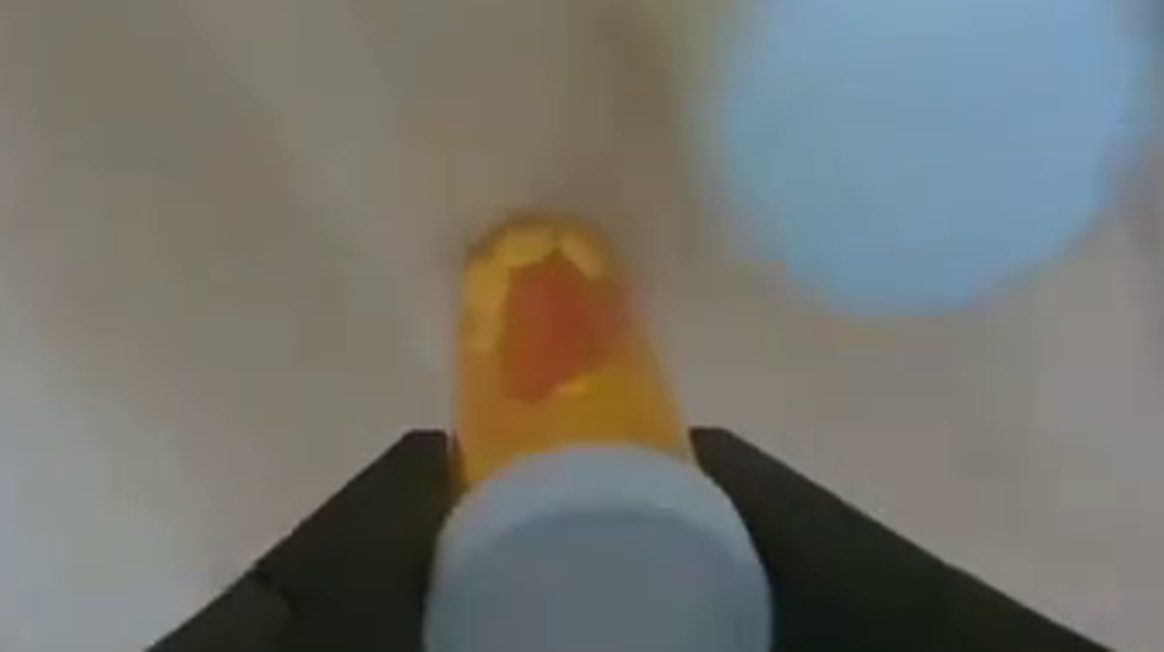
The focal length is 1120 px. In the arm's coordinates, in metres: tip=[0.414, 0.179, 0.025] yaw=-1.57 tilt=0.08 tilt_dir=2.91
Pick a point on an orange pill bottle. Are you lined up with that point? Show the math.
Orange pill bottle: pixel (568, 396)
Going straight down, the gripper lands at: (574, 471)
Gap right in the picture ≈ -0.002 m
Gap up in the picture ≈ 0.016 m
Picture right, in the arm's axes = (cos(yaw), sin(yaw)) = (cos(-1.57), sin(-1.57)) = (0.001, -1.000)
Picture up, in the arm's axes = (-sin(yaw), cos(yaw)) = (1.000, 0.001)
Move = gap right * picture right + gap up * picture up = -0.002 * (0.001, -1.000) + 0.016 * (1.000, 0.001) = (0.016, 0.002) m
Goal = tip + move = (0.414, 0.179) + (0.016, 0.002) = (0.430, 0.181) m
Length of the move = sqrt(0.016^2 + 0.002^2) = 0.016 m
Lined up (within 0.02 m)? 0.016 < 0.02, so yes
